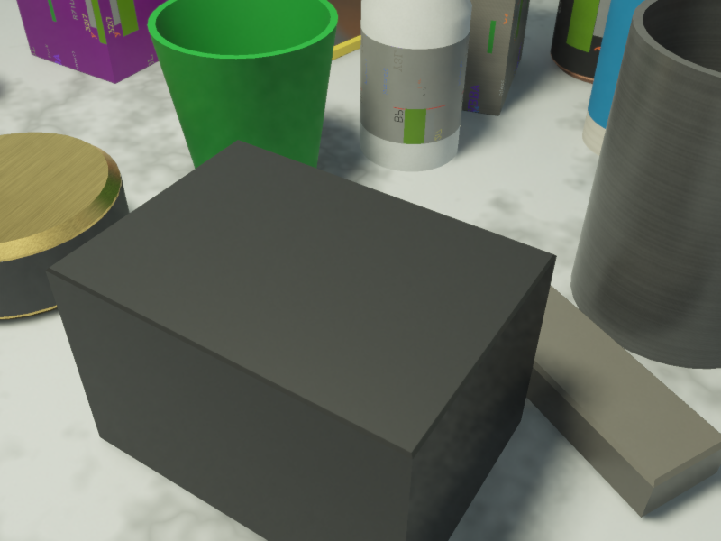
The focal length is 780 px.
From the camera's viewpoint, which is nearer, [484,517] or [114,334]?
[114,334]

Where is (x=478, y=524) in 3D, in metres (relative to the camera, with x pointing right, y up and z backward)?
(0.034, -0.074, -0.228)

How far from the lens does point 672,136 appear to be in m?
0.23

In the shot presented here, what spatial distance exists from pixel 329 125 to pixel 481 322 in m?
0.23

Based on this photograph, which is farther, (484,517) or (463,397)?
(484,517)

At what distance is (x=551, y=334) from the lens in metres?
0.26

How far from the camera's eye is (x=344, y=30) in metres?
0.48

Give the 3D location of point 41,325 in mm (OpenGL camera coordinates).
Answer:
(-118, -20, -290)

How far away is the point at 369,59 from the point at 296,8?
0.04 metres

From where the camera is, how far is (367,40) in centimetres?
34.3

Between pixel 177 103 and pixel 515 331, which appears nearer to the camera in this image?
pixel 515 331

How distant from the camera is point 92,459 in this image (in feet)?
0.80

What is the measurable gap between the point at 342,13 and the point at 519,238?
0.766ft

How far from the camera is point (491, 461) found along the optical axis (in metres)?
0.24

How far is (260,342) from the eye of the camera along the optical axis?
0.18 meters

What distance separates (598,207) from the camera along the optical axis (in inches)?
10.76

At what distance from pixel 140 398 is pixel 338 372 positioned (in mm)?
70

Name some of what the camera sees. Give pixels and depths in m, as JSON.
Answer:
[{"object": "block", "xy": [618, 411], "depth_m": 0.238}]
